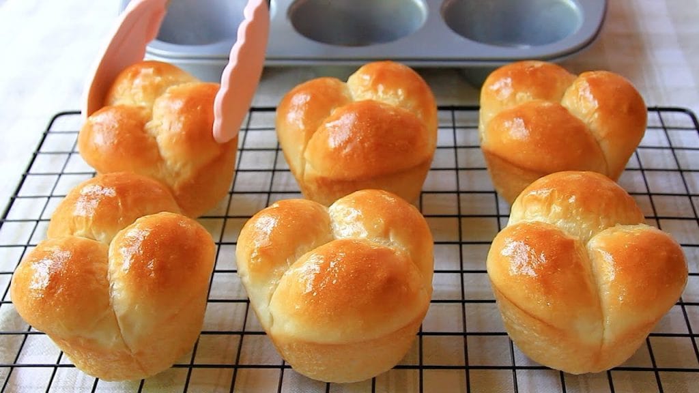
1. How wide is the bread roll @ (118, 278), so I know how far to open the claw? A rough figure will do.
8 centimeters
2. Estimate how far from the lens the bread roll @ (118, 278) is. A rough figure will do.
35 centimeters
